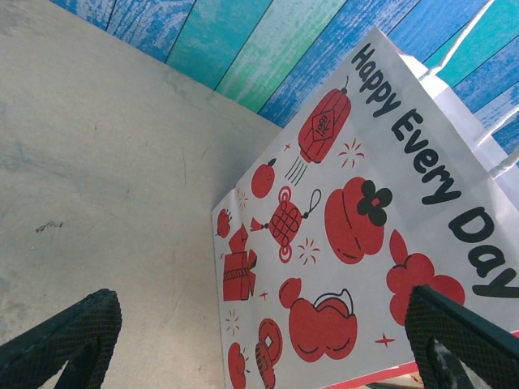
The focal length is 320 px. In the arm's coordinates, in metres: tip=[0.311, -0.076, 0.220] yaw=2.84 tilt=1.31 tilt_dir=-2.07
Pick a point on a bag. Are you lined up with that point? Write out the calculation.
Bag: at (370, 202)
Going straight down, the gripper lands: below the image
Offset right in the image ~ 0.087 m
Offset up in the image ~ 0.092 m
Image right, in the arm's axes = (cos(yaw), sin(yaw)) = (cos(2.84), sin(2.84)) = (-0.955, 0.297)
Image up, in the arm's axes = (-sin(yaw), cos(yaw)) = (-0.297, -0.955)
Move = offset right * image right + offset up * image up = 0.087 * (-0.955, 0.297) + 0.092 * (-0.297, -0.955) = (-0.110, -0.062) m
Goal = tip + move = (0.311, -0.076) + (-0.110, -0.062) = (0.201, -0.138) m
Length of the move = sqrt((-0.110)**2 + (-0.062)**2) = 0.126 m
Lined up (within 0.02 m)? 0.126 >= 0.02, so no
